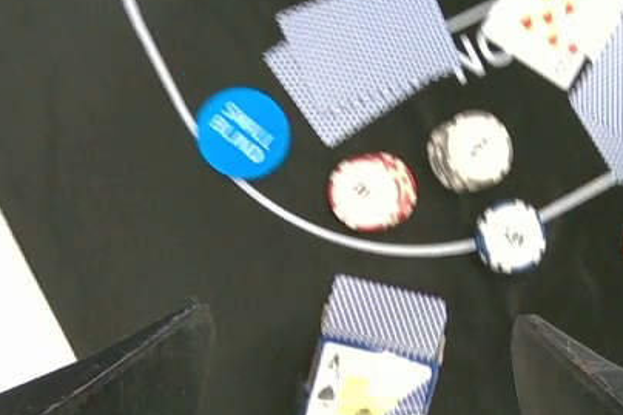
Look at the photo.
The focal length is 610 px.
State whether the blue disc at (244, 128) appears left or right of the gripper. left
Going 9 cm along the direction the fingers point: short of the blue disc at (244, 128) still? Yes
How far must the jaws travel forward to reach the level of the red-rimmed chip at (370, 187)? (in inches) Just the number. 6.3
